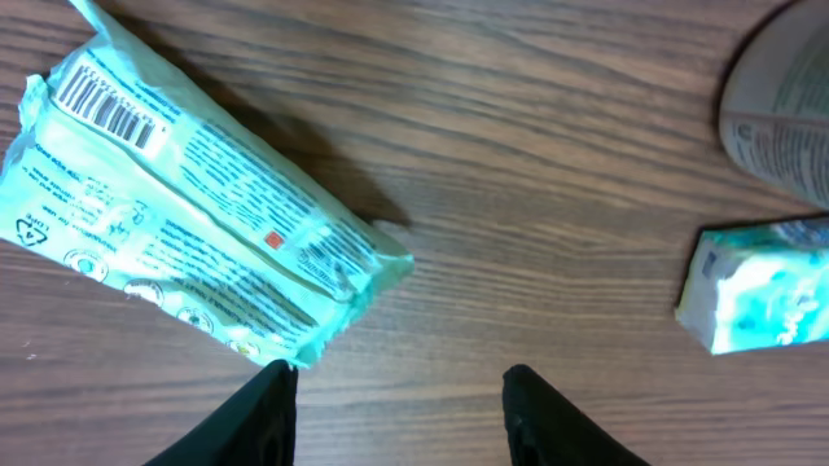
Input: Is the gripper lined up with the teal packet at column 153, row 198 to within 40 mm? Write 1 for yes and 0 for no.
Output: 0
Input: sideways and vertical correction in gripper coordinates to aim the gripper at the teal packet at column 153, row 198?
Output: Go 78 mm left and 28 mm up.
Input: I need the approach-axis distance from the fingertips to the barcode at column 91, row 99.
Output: Still 42 mm.
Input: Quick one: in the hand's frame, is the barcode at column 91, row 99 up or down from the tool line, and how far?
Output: Shift 57 mm up.
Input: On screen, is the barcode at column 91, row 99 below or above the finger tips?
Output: In the picture, the barcode at column 91, row 99 is above the finger tips.
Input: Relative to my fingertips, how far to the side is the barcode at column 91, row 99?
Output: Something like 85 mm left.
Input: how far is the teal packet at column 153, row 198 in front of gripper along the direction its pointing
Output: 47 mm forward.
